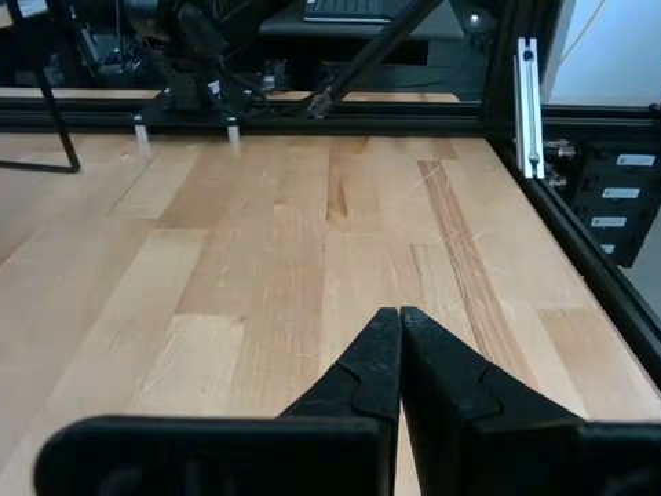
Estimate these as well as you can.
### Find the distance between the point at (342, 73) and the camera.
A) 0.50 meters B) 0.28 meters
A) 0.50 meters

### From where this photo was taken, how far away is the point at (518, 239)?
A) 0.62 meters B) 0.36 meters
B) 0.36 meters

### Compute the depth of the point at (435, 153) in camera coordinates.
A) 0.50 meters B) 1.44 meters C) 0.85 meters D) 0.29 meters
A) 0.50 meters

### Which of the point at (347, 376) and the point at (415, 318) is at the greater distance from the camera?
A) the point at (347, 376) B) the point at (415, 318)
B) the point at (415, 318)

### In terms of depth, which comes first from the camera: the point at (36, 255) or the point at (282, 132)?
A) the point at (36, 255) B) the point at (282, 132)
A) the point at (36, 255)

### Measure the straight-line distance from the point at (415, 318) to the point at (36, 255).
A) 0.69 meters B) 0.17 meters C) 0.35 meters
C) 0.35 meters

